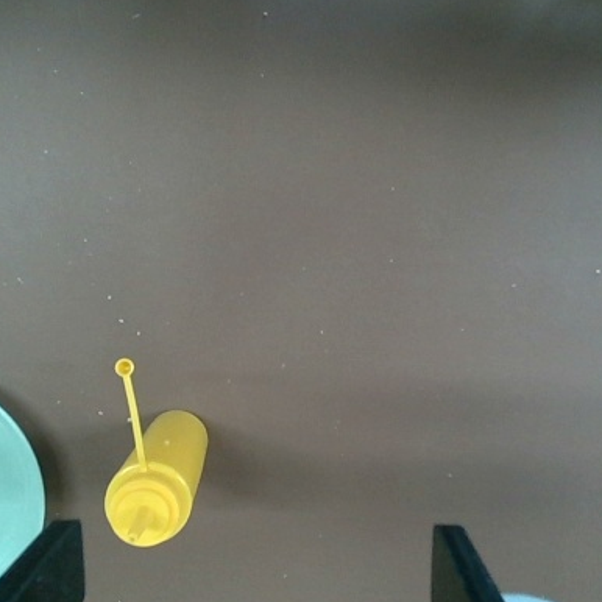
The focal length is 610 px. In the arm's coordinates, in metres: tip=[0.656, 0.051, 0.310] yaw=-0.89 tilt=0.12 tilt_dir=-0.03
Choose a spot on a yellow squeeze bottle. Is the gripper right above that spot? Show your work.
Yellow squeeze bottle: at (152, 492)
Spot straight below the gripper: (256, 385)
Gap right in the picture ~ -0.058 m
Gap up in the picture ~ -0.037 m
Picture right, in the arm's axes = (cos(yaw), sin(yaw)) = (cos(-0.89), sin(-0.89)) = (0.629, -0.777)
Picture up, in the arm's axes = (-sin(yaw), cos(yaw)) = (0.777, 0.629)
Move = gap right * picture right + gap up * picture up = -0.058 * (0.629, -0.777) + (-0.037) * (0.777, 0.629) = (-0.065, 0.022) m
New position = tip + move = (0.656, 0.051) + (-0.065, 0.022) = (0.591, 0.073) m
Length of the move = sqrt((-0.065)**2 + 0.022**2) = 0.069 m
Lined up (within 0.02 m)? 0.069 >= 0.02, so no
